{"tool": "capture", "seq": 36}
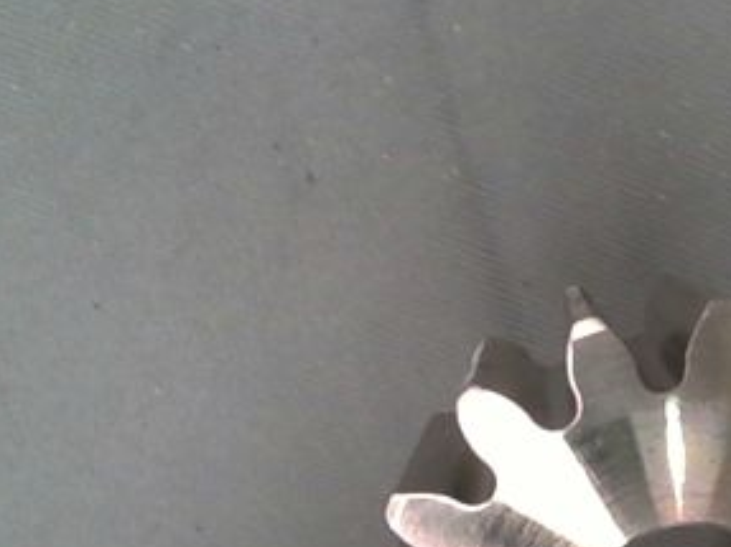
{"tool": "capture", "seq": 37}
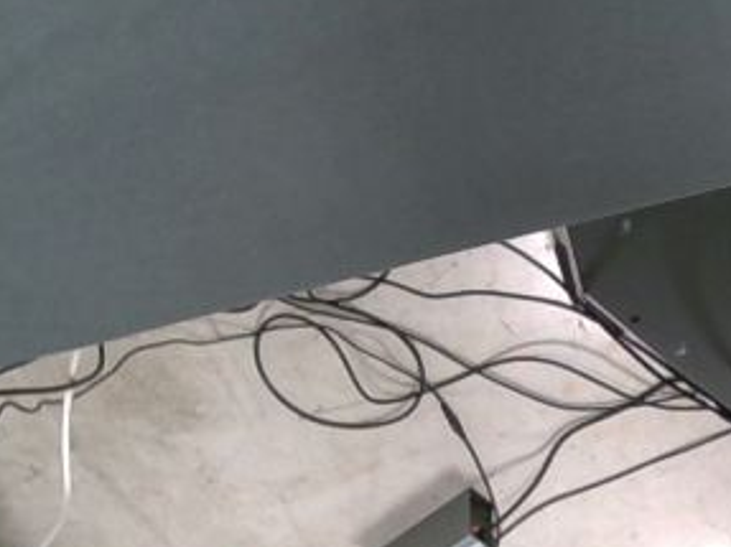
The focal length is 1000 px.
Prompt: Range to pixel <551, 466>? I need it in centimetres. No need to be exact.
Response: Somewhere near 151 cm.

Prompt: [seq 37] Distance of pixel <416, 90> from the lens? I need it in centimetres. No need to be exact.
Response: 22 cm from the camera.

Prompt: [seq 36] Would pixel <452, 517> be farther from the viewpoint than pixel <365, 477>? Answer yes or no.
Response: no

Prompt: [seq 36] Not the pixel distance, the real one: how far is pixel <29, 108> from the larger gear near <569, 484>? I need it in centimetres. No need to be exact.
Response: About 13 cm.

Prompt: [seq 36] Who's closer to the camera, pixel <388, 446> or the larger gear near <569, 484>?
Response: Going with the larger gear near <569, 484>.

